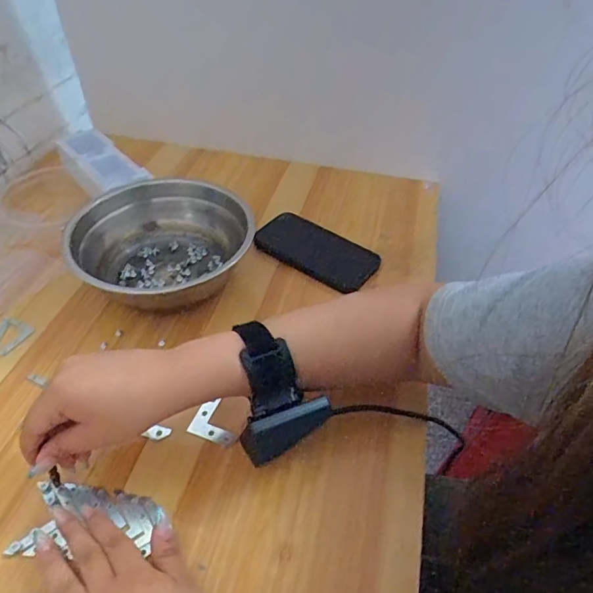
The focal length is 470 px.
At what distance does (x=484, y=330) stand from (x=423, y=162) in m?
0.266

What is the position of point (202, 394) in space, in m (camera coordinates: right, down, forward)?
(-0.067, 0.070, 0.339)

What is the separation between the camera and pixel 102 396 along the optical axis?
31.8 cm

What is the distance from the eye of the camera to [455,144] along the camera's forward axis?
18.79 inches

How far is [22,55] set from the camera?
64.9 cm

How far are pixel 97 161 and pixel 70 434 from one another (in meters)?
0.436

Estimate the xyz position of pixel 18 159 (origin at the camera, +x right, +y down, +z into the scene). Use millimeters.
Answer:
(-407, -201, 694)

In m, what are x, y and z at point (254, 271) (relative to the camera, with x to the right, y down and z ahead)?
(-0.050, -0.030, 0.568)

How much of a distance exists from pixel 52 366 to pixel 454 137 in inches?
17.57

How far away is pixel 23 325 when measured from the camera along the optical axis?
482 millimetres

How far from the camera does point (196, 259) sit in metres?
0.568

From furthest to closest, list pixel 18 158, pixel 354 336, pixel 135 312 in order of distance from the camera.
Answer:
pixel 18 158, pixel 135 312, pixel 354 336

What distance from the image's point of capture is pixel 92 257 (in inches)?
20.13

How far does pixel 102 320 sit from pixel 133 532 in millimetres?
215

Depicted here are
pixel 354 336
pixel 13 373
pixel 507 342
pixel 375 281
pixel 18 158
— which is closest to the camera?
pixel 507 342

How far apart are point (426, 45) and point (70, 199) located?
488mm

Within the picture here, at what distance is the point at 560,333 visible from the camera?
0.276 m

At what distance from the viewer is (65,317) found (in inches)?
18.55

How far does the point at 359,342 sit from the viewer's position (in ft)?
1.255

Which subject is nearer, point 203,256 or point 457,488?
point 457,488

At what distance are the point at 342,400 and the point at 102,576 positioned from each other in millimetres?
209

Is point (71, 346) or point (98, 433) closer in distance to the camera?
point (98, 433)

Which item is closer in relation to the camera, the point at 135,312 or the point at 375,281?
the point at 135,312
